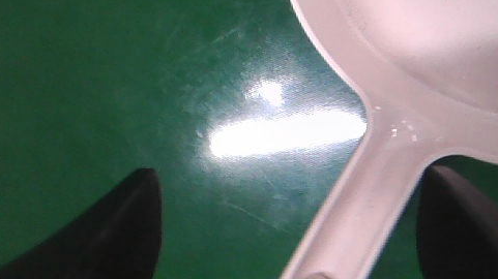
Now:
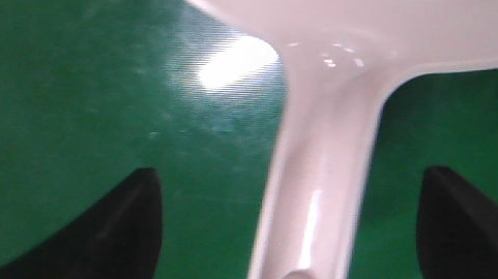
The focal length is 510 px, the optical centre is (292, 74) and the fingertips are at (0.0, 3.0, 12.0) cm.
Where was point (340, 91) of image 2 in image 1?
[398, 153]
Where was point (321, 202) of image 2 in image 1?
[357, 227]
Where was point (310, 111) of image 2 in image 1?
[373, 158]
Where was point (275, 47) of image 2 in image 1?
[368, 107]
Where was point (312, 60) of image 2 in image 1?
[384, 125]
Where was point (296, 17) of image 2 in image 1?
[384, 94]
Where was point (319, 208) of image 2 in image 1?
[354, 232]
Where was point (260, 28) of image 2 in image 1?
[361, 89]
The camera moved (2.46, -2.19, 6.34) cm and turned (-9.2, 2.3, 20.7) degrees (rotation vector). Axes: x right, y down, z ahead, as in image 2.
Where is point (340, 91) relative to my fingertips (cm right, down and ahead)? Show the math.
Same point in image 1: (398, 153)
Lens distortion: small
With the camera's turn undone = (398, 153) rotated by (9.2, -2.3, -20.7) degrees = (383, 34)
Parallax in y = 34 − 91 = -57 px
Pixels from centre = 34 − 74 = -40 px
Depth = (focal length × move down − pixels from centre × move ahead) ÷ parallax = (510 × (-2.19) − (-40) × 6.34) ÷ (-57) = (-1116.9 − (-253.6)) ÷ (-57) = -863.3 ÷ (-57) = 15.1 cm
Right of the camera = (x − centre x) × depth ÷ focal length = (340 − 292) × 15.1 ÷ 510 = 1.4 cm
Down from the camera = (y − centre y) × depth ÷ focal length = (91 − 74) × 15.1 ÷ 510 = 0.5 cm
Offset = (right, down, depth) − fingertips = (1.4, 0.5, 15.1) − (0.0, 3.0, 12.0) = (1.4, -2.5, 3.1) cm
Between the fingers? no
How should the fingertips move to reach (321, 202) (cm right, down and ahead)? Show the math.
Same point in image 1: (357, 227)
Lens distortion: small
With the camera's turn undone = (357, 227) rotated by (9.2, -2.3, -20.7) degrees = (369, 115)
Parallax in y = 115 − 202 = -87 px
Pixels from centre = 115 − 74 = 41 px
Depth = (focal length × move down − pixels from centre × move ahead) ÷ parallax = (510 × (-2.19) − 41 × 6.34) ÷ (-87) = (-1116.9 − 259.94) ÷ (-87) = -1376.84 ÷ (-87) = 15.8 cm
Right of the camera = (x − centre x) × depth ÷ focal length = (321 − 292) × 15.8 ÷ 510 = 0.9 cm
Down from the camera = (y − centre y) × depth ÷ focal length = (202 − 74) × 15.8 ÷ 510 = 4.0 cm
Offset = (right, down, depth) − fingertips = (0.9, 4.0, 15.8) − (0.0, 3.0, 12.0) = (0.9, 1.0, 3.8) cm
Between the fingers? no
